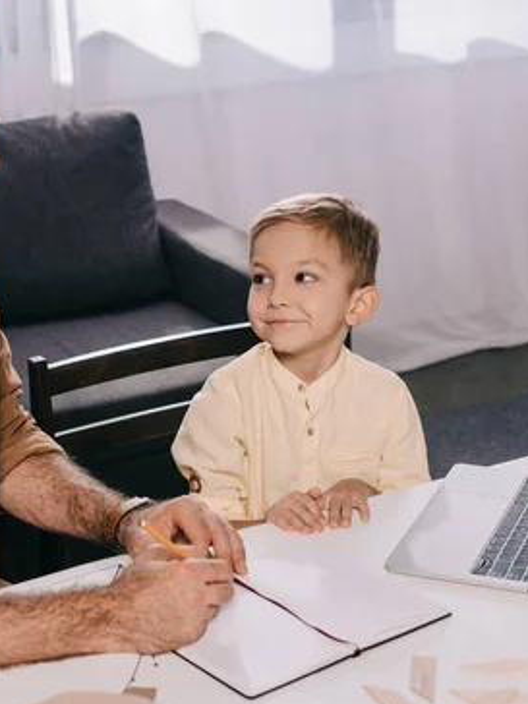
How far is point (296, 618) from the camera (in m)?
1.559
